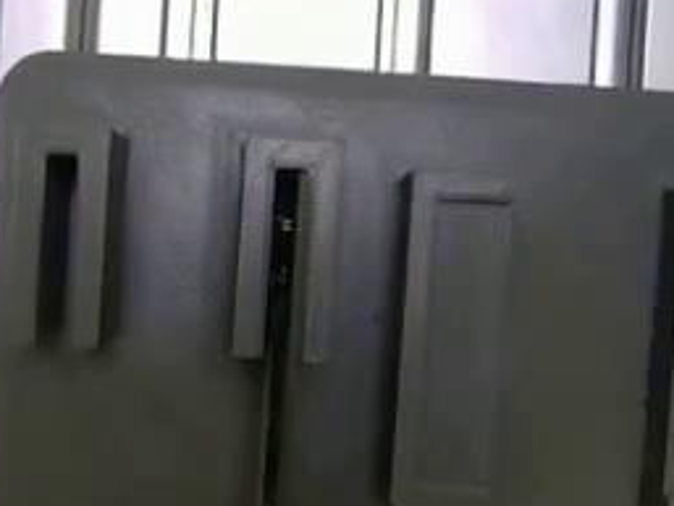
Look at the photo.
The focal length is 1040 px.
**What's the z-distance of the ram at (274, 394) from the camera?**
18.3 centimetres

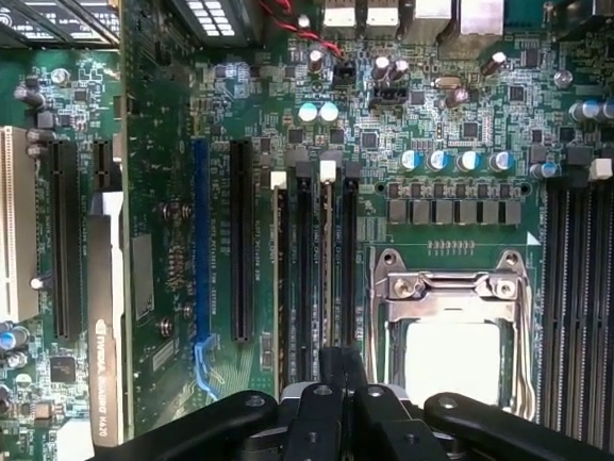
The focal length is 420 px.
**What's the z-distance of the point at (61, 114) from the camera?**
19.2 centimetres

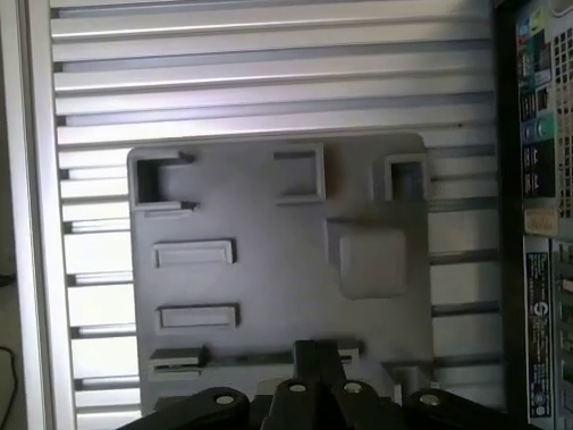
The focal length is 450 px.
**What's the z-distance of the point at (352, 87) from the camera?**
33.4 centimetres

